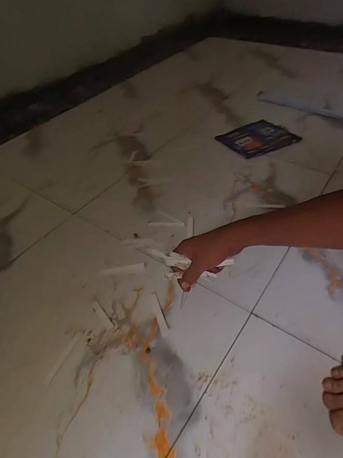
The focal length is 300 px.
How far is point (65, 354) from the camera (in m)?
0.532
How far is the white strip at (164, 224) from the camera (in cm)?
73.7
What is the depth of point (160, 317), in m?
0.583
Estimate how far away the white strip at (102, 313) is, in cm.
58.5
